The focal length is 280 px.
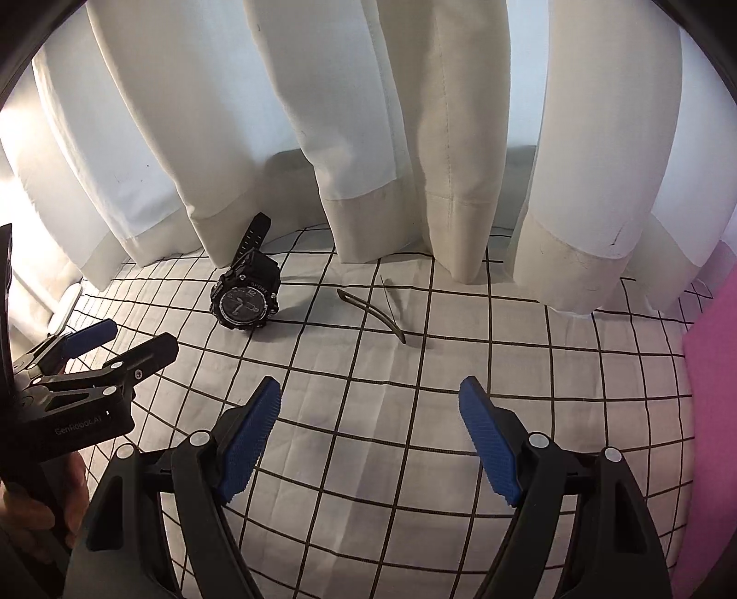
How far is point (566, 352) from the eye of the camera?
173mm

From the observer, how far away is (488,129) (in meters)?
0.123

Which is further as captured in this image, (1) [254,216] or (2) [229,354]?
(1) [254,216]

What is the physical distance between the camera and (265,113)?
0.194 meters

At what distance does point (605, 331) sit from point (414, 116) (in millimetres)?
214

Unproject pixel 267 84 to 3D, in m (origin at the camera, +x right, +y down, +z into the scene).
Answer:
(-0.088, -0.194, 0.169)

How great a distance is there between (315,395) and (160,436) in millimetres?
160

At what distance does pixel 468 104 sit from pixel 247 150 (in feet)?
0.672

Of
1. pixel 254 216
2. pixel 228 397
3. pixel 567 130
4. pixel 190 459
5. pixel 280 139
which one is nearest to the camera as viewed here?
pixel 190 459

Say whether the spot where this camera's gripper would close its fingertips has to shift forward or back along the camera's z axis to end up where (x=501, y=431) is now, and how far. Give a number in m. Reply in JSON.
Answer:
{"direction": "back", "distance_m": 0.051}

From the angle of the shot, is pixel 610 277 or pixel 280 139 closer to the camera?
pixel 610 277

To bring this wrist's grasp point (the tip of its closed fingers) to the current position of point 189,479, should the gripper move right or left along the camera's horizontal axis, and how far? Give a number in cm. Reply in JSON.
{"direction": "left", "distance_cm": 4.9}

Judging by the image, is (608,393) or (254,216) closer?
(608,393)

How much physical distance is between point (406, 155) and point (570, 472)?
0.646ft

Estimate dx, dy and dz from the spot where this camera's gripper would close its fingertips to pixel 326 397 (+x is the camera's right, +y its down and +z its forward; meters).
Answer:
(-0.032, 0.020, 0.058)

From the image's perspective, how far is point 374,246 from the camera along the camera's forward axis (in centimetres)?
23.6

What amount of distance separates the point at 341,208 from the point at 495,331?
5.72 inches

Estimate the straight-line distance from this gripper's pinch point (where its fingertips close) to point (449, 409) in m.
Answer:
0.067

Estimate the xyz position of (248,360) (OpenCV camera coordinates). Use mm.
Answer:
(-100, 37, 214)

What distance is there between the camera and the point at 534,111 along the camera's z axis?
158 millimetres

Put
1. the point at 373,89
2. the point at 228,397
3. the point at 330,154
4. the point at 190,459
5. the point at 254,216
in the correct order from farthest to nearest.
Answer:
1. the point at 254,216
2. the point at 228,397
3. the point at 330,154
4. the point at 373,89
5. the point at 190,459

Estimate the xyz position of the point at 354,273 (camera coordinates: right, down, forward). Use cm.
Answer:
(-1.5, -3.5, 24.4)

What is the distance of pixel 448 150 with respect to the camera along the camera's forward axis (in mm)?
144

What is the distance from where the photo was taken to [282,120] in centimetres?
20.2

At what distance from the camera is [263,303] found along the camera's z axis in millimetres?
212

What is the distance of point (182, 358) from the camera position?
0.744ft

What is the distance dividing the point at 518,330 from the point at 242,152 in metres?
0.285
